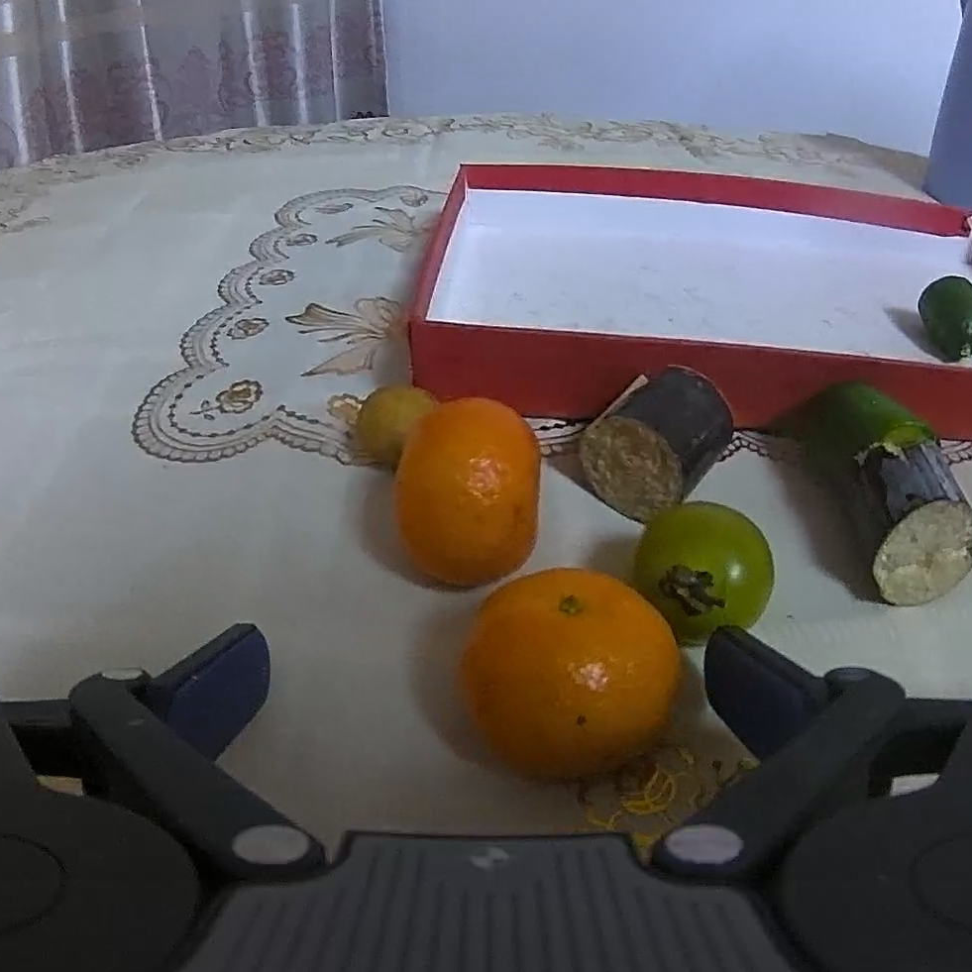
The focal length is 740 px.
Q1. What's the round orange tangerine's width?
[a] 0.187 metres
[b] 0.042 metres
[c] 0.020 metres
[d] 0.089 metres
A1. [b] 0.042 metres

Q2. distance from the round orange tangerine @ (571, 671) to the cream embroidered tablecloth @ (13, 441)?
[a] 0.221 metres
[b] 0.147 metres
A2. [a] 0.221 metres

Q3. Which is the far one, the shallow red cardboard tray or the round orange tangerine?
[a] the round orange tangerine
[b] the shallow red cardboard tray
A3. [b] the shallow red cardboard tray

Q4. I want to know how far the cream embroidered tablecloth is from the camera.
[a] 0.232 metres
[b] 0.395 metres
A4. [a] 0.232 metres

